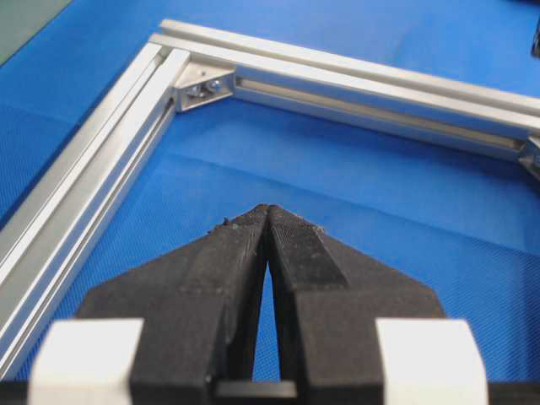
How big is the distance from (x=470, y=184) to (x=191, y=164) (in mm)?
157

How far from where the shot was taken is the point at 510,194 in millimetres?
299

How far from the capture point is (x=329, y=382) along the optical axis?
61mm

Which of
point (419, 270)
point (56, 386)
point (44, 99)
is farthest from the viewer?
point (44, 99)

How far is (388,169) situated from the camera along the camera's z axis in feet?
1.004

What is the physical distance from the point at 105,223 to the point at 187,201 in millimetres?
43

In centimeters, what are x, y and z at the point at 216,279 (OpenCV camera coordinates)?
(-0.7, 1.3, 8.3)

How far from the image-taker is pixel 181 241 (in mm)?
265

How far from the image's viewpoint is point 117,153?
0.272m

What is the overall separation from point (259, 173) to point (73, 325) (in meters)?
0.232

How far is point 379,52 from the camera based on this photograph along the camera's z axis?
1.250 feet

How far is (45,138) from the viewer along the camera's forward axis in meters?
0.306

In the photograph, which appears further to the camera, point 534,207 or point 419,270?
point 534,207

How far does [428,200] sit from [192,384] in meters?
0.253

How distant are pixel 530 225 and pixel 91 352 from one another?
27.5cm

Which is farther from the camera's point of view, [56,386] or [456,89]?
[456,89]

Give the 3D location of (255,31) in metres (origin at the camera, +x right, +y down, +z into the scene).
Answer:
(-0.004, -0.121, 0.389)

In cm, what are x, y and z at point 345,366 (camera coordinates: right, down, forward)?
(1.0, 2.0, 6.3)

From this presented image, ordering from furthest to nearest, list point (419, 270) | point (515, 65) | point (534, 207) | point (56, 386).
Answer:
point (515, 65) > point (534, 207) > point (419, 270) > point (56, 386)

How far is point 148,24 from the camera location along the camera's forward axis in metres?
0.387

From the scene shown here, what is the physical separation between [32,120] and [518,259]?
0.279 m

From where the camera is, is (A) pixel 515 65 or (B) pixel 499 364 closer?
(B) pixel 499 364

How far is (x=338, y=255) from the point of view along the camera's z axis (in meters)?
0.098
